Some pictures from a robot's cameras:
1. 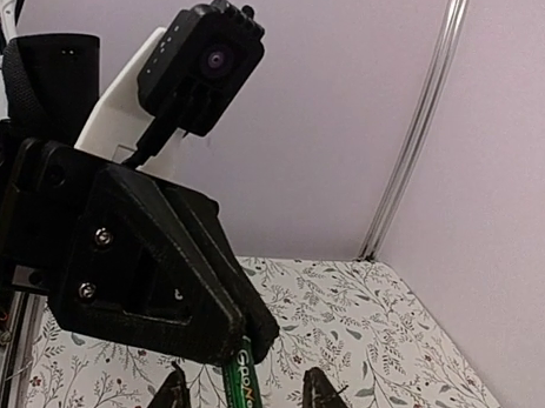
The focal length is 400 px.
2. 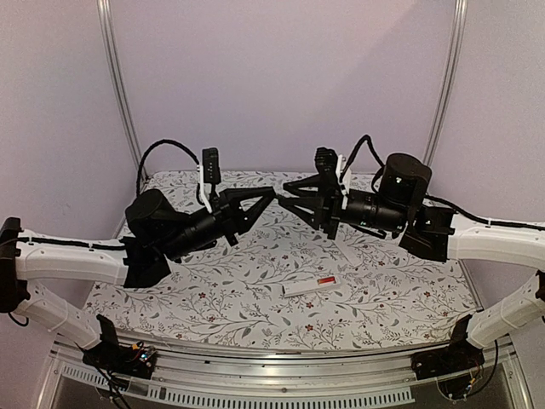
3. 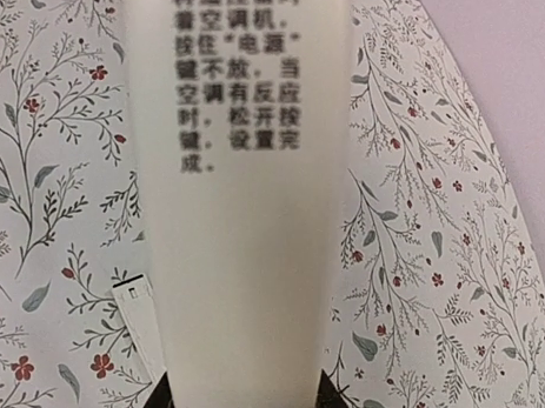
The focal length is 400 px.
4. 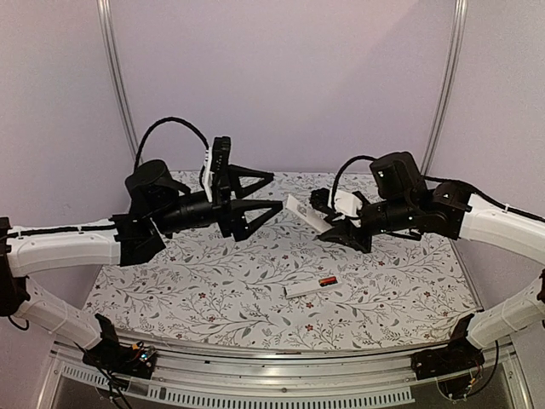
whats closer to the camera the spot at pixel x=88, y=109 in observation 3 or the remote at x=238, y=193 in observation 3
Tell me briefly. Going with the remote at x=238, y=193 in observation 3.
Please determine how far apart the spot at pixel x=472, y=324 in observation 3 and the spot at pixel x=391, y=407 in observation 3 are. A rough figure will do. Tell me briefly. About 150 mm, straight-line.
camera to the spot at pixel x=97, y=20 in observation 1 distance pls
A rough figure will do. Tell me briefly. About 542 mm from the camera.
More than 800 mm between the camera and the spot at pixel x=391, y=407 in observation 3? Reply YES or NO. NO
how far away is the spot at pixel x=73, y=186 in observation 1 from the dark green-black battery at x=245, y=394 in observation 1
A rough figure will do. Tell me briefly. My estimate is 92 mm.
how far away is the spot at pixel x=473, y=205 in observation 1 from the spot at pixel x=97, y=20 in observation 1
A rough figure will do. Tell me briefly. About 734 mm.
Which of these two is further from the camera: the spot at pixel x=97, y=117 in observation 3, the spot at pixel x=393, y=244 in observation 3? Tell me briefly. The farther one is the spot at pixel x=393, y=244 in observation 3.
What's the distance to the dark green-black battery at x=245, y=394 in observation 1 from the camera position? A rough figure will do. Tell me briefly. It's roughly 98 mm from the lens.
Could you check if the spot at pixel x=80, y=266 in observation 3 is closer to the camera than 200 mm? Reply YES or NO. NO
